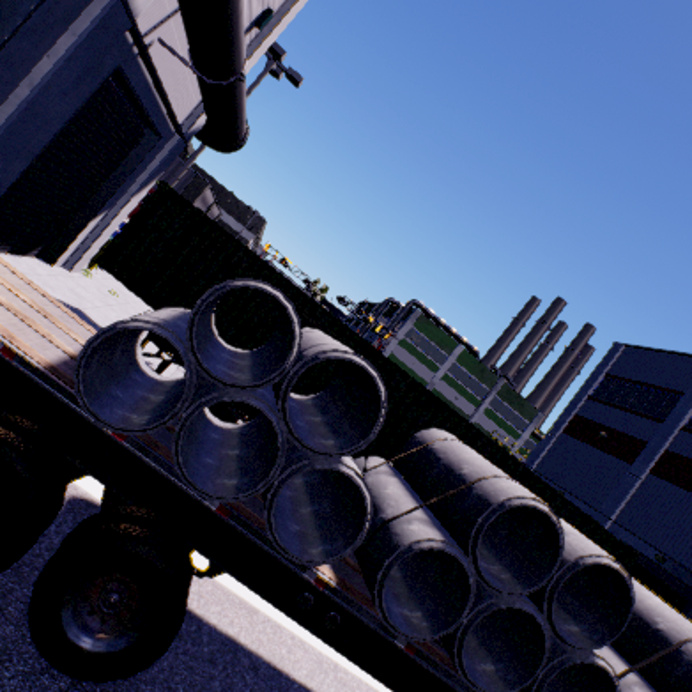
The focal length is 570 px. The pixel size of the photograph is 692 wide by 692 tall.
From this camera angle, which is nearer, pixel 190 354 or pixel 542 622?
pixel 190 354

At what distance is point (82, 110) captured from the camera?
10.6m

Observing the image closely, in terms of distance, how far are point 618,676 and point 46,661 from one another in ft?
17.0

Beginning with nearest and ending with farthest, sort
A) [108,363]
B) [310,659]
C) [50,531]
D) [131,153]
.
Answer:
1. [108,363]
2. [50,531]
3. [310,659]
4. [131,153]

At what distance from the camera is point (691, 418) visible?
94.5 ft

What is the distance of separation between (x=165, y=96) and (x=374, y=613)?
1143 cm

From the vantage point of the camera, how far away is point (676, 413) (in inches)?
1155

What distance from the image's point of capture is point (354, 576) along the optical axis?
540cm

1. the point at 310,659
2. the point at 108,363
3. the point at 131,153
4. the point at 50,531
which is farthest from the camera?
the point at 131,153

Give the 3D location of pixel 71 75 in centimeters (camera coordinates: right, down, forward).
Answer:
(-417, -413, 837)

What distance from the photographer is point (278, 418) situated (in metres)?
4.44

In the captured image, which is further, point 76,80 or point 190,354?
point 76,80

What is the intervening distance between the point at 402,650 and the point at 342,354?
8.62 ft

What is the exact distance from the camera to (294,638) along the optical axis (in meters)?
7.21

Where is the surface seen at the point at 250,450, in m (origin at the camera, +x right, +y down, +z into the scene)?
(-0.92, 0.98, 5.46)

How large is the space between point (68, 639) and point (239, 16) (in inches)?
336

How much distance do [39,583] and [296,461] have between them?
1.99 m

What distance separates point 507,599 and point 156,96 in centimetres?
1225

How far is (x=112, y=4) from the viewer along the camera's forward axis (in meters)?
7.94

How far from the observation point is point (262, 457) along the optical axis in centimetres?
500

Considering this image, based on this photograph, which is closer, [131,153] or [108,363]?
[108,363]

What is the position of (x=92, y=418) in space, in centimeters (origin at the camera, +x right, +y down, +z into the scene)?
(-187, 52, 420)

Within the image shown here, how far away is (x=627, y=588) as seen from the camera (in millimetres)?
5119
